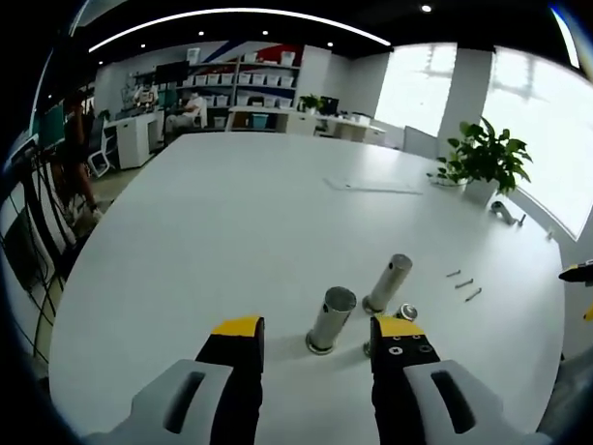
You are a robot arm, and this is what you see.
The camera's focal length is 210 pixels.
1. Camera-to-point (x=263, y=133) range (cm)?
82.6 centimetres
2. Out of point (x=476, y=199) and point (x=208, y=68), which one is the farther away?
point (x=208, y=68)
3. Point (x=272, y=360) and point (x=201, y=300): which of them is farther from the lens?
point (x=201, y=300)
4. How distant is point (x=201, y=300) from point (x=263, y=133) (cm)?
80.4 centimetres
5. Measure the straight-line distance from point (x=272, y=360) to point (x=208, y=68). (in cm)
543.8 centimetres
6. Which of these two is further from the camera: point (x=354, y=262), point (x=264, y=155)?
point (x=264, y=155)
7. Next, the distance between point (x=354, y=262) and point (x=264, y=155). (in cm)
42.3 centimetres
